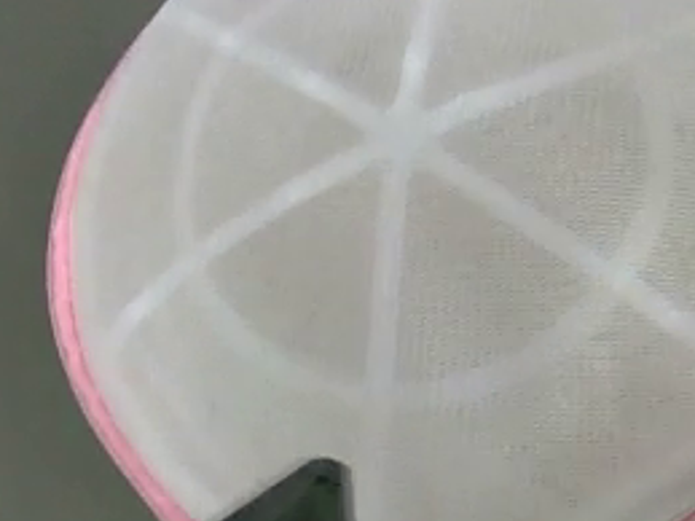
Query: Depth to pixel (x=347, y=68), please.
1) 7 in 2) 3 in
Result: 1)
Query: i need the depth for the bag near (x=481, y=213)
1) 1 in 2) 2 in 3) 4 in 4) 7 in
Result: 4)
Query: How far off is pixel (x=315, y=229) from whoever took this picture?
1) 19 in 2) 7 in 3) 12 in 4) 31 in
Result: 2)
Query: Pixel (x=261, y=210) — depth?
1) 16 in 2) 7 in
Result: 2)
